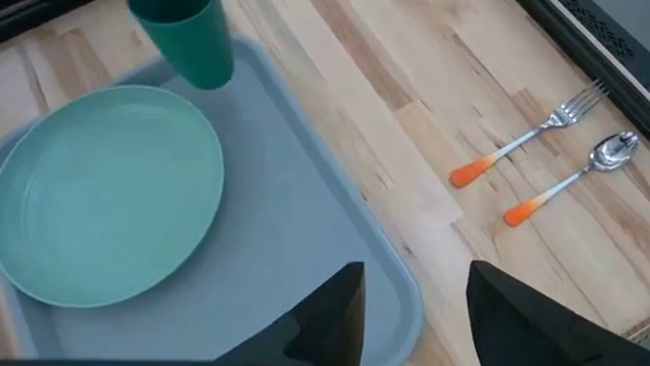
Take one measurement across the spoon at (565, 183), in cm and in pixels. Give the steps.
Actual size ≈ 17.4 cm
Endpoints: (507, 223), (637, 136)
Apparent size = √((637 − 507)² + (223 − 136)²) = 156 px
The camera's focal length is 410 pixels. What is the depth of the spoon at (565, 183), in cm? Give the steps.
Depth = focal length × actual size ÷ apparent size = 410 × 17.4 ÷ 156 = 45.7 cm
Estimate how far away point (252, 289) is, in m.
0.425
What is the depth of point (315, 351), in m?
0.062
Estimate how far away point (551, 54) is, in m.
0.506
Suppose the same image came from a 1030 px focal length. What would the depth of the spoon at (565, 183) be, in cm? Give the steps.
Depth = focal length × actual size ÷ apparent size = 1030 × 17.4 ÷ 156 = 114.9 cm
